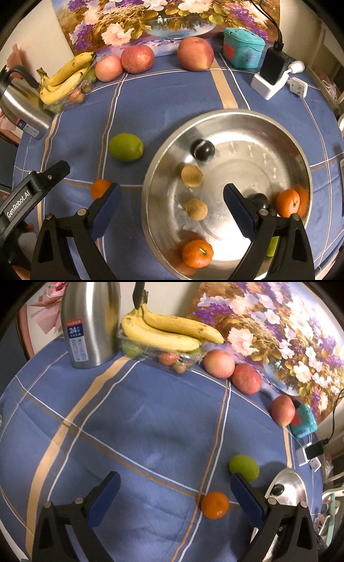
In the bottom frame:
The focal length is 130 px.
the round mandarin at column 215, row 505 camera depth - 0.133 m
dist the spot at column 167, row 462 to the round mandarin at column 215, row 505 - 0.081 m
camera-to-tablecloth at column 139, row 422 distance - 0.183 m
